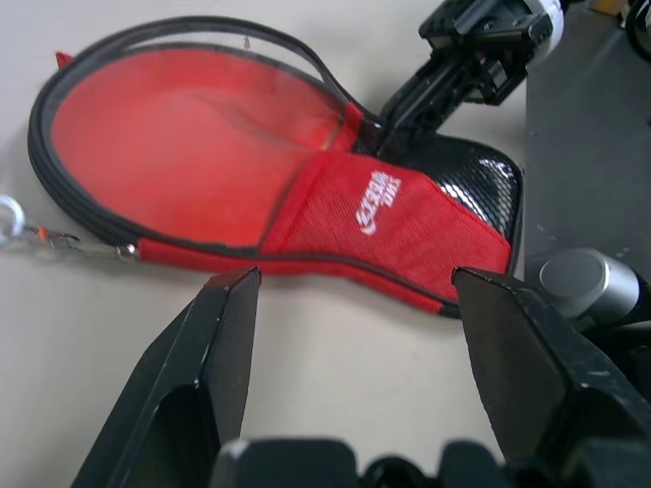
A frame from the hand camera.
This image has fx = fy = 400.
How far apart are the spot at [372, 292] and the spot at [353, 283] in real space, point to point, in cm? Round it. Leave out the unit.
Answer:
1
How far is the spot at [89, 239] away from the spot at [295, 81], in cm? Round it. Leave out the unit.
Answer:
16
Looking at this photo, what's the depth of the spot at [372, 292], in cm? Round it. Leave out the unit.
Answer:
21
